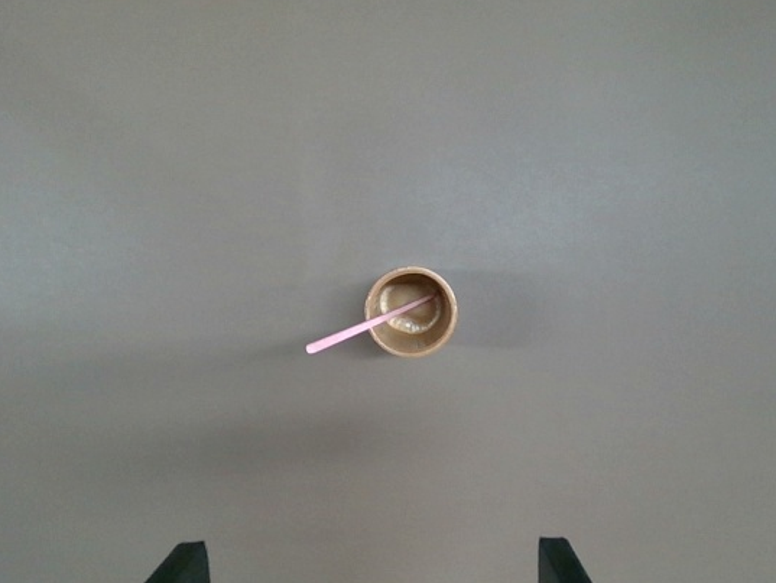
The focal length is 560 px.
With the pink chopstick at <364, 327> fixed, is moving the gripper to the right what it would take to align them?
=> no
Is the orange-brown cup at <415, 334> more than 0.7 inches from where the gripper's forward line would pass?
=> yes
